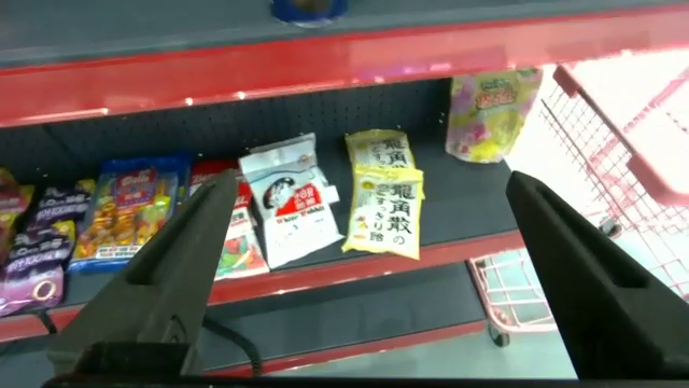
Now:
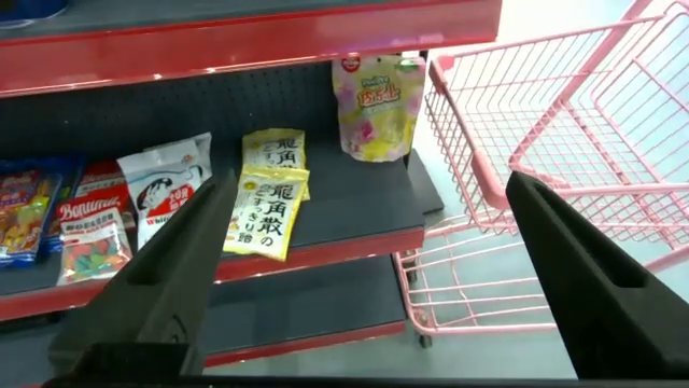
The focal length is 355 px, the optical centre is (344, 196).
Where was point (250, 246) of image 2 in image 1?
[383, 244]
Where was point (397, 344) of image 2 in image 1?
[477, 342]
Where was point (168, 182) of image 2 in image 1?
[290, 182]
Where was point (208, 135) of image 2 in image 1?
[312, 135]
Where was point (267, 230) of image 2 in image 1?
[397, 229]
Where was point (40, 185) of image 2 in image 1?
[158, 185]
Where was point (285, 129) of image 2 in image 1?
[386, 130]
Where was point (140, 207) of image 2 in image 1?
[267, 206]
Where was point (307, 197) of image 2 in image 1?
[423, 197]
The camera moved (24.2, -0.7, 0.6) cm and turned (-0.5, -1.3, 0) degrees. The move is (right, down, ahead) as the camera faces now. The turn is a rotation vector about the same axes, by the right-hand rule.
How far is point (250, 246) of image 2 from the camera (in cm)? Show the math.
In image 1: (383, 244)
Lens distortion: small
Corrected for the turn = (383, 244) rotated by (0.5, 1.3, 0) degrees = (391, 241)
Shift in x = 391 − 250 = 141 px
Pixels from centre = 391 − 344 = 47 px
Depth = (focal length × move right − pixels from centre × move ahead) / shift = (355 × 24.2 − 47 × 0.6) / 141 = (8591 − 28.2) / 141 = 8562.8 / 141 = 60.7 cm
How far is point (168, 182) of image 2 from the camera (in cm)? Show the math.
In image 1: (290, 182)
Lens distortion: small
Corrected for the turn = (290, 182) rotated by (0.5, 1.3, 0) degrees = (298, 179)
Shift in x = 298 − 168 = 130 px
Pixels from centre = 298 − 344 = -46 px
Depth = (focal length × move right − pixels from centre × move ahead) / shift = (355 × 24.2 − (-46) × 0.6) / 130 = (8591 − (-27.6)) / 130 = 8618.6 / 130 = 66.3 cm
